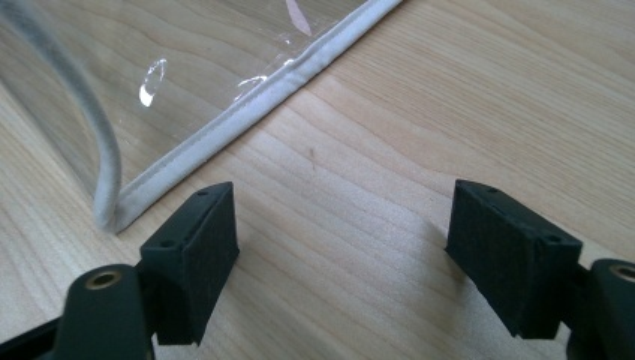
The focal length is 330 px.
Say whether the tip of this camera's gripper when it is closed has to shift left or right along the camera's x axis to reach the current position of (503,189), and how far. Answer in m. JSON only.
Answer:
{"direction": "right", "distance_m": 0.059}

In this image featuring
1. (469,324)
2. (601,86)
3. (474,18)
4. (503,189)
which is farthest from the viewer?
(474,18)

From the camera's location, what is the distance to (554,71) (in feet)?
0.486

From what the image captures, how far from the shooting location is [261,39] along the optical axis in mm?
158

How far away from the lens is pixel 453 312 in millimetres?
97

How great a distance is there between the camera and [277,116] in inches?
5.30

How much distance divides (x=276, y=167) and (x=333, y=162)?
0.070ft

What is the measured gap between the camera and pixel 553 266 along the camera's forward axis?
60 mm

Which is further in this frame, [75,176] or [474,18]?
[474,18]

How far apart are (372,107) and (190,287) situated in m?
0.102

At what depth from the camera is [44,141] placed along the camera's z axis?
0.128m

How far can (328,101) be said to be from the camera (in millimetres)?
139

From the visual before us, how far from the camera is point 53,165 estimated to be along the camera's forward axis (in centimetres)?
12.2

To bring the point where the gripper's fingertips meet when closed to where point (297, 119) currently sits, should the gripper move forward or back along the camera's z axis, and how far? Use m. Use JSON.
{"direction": "forward", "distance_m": 0.021}

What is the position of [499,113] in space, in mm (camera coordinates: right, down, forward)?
(76, -28, 136)

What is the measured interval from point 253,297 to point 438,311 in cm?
5.6

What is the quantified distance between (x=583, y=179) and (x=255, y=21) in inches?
6.29

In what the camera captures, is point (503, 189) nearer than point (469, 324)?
No

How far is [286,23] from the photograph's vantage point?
6.47 inches

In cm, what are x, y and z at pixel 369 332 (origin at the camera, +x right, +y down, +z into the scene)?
(1.5, 4.4, 9.4)

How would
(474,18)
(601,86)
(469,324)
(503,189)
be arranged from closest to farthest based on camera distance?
(469,324)
(503,189)
(601,86)
(474,18)

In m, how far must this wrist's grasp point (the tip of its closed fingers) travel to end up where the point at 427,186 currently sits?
0.032

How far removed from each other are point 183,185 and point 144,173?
0.56 inches

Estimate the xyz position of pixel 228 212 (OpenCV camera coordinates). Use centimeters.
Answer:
(-2.3, 0.8, 8.5)

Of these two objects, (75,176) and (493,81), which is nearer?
(75,176)

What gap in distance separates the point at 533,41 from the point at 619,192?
0.273 ft

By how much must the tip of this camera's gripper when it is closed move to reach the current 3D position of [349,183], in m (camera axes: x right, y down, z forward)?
(0.003, -0.005, 0.006)
